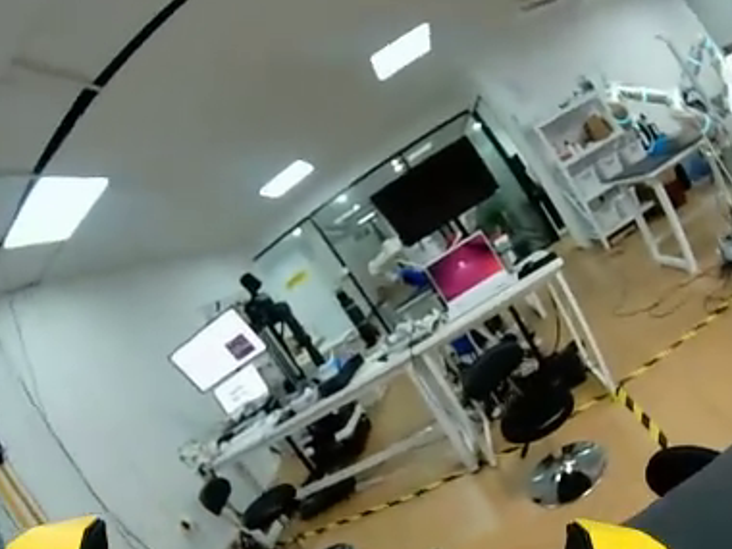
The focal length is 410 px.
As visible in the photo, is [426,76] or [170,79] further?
[426,76]

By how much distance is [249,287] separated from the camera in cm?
356.6

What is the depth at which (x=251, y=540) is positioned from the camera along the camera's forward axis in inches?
93.25

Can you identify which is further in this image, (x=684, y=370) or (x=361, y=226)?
(x=361, y=226)

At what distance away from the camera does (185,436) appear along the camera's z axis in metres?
2.953

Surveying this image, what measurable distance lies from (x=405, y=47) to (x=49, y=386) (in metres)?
3.865

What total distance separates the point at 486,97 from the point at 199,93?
3.358 m

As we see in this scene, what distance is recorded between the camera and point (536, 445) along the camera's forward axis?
5.772ft

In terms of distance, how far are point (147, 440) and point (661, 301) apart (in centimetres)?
378.9

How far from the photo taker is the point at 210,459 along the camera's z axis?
2.155 meters

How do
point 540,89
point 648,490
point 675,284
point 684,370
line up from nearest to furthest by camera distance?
1. point 648,490
2. point 684,370
3. point 675,284
4. point 540,89

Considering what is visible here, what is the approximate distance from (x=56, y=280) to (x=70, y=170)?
141.5 centimetres

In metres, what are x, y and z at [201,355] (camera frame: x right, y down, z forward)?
(-1.059, 0.496, 2.426)

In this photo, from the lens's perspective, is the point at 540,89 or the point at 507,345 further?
the point at 540,89

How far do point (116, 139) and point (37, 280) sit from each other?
1.464 meters

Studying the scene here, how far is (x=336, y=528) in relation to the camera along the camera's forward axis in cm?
207.8

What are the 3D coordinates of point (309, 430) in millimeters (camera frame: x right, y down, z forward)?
(-460, 1263, 3115)

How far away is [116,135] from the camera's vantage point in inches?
76.77

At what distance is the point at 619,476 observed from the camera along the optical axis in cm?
120.3

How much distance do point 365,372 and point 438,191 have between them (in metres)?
1.004

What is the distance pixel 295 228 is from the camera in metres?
5.758

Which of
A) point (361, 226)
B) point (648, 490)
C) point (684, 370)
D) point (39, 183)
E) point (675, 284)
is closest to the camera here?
point (648, 490)

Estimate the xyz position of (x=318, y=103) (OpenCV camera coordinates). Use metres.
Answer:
(-0.386, -1.534, 3.366)
